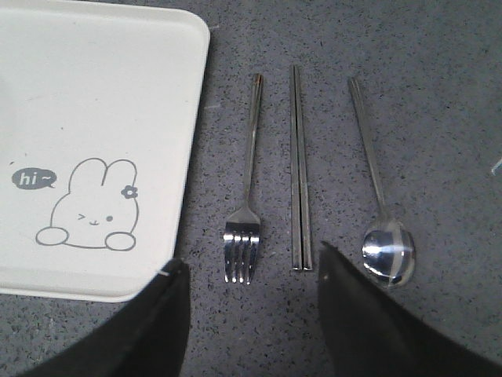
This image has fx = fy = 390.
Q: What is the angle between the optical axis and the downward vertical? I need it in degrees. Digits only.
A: 27
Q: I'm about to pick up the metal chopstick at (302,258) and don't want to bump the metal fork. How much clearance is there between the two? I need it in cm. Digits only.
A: 2.4
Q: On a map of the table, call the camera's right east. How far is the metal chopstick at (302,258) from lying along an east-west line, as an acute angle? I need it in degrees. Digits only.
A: 88
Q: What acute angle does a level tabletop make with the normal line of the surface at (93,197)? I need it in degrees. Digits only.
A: 90
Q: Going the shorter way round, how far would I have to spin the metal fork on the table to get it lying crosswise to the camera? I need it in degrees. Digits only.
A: 88
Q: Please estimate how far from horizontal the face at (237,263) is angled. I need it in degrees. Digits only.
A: 21
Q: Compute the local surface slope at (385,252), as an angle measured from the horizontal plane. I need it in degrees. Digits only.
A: 6
